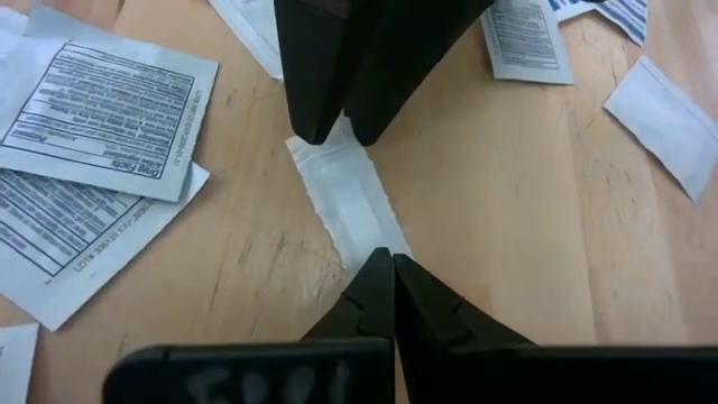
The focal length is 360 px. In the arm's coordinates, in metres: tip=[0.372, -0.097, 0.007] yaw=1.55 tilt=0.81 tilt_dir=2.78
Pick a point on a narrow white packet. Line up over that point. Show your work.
Narrow white packet: pixel (334, 166)
Spot straight below the gripper: (393, 269)
Error right in the picture ~ -0.020 m
Error up in the picture ~ 0.032 m
Picture right, in the arm's axes = (cos(yaw), sin(yaw)) = (cos(1.55), sin(1.55)) = (0.021, 1.000)
Picture up, in the arm's axes = (-sin(yaw), cos(yaw)) = (-1.000, 0.021)
Move = error right * picture right + error up * picture up = -0.020 * (0.021, 1.000) + 0.032 * (-1.000, 0.021) = (-0.032, -0.019) m
New position = tip + move = (0.372, -0.097) + (-0.032, -0.019) = (0.340, -0.116) m
Length of the move = sqrt((-0.032)**2 + (-0.019)**2) = 0.037 m
Lined up already (within 0.02 m)? 0.037 >= 0.02, so no
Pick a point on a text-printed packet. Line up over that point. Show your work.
Text-printed packet: pixel (103, 102)
Spot straight below the gripper: (393, 269)
Error right in the picture ~ -0.087 m
Error up in the picture ~ 0.039 m
Picture right, in the arm's axes = (cos(yaw), sin(yaw)) = (cos(1.55), sin(1.55)) = (0.021, 1.000)
Picture up, in the arm's axes = (-sin(yaw), cos(yaw)) = (-1.000, 0.021)
Move = error right * picture right + error up * picture up = -0.087 * (0.021, 1.000) + 0.039 * (-1.000, 0.021) = (-0.041, -0.086) m
New position = tip + move = (0.372, -0.097) + (-0.041, -0.086) = (0.331, -0.183) m
Length of the move = sqrt((-0.041)**2 + (-0.086)**2) = 0.095 m
Lined up already (within 0.02 m)? 0.095 >= 0.02, so no
